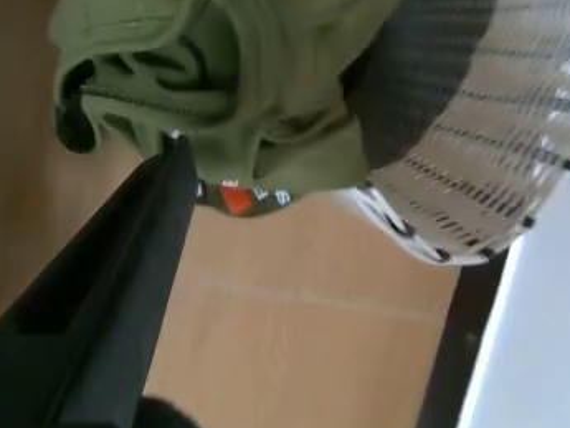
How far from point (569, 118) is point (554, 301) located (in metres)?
0.419

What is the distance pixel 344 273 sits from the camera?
0.740 metres

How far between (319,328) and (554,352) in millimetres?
314

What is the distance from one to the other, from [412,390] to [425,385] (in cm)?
2.6

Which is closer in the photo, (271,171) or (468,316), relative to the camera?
(271,171)

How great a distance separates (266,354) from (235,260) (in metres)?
0.145

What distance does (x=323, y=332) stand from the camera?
753 mm

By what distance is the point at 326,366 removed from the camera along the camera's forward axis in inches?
30.19

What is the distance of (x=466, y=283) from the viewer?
787mm

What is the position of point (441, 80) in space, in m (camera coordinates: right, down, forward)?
(0.136, -0.116, 0.445)

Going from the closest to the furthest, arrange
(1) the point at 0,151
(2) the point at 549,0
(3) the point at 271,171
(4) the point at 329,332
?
(3) the point at 271,171
(2) the point at 549,0
(1) the point at 0,151
(4) the point at 329,332

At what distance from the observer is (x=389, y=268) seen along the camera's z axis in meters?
0.759

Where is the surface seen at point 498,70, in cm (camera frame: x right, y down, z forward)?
(16.6, -11.2, 39.4)

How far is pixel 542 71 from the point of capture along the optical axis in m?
0.358

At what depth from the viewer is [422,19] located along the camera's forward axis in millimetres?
475

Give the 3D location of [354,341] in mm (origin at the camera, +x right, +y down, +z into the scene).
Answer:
(102, 183, 772)

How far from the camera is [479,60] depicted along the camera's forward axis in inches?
16.23

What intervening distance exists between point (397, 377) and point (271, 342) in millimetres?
218

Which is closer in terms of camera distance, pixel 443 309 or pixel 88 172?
pixel 88 172

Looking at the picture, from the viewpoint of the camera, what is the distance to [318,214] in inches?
27.81

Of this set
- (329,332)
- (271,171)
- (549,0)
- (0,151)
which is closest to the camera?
(271,171)

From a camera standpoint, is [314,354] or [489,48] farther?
[314,354]

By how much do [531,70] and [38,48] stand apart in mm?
470
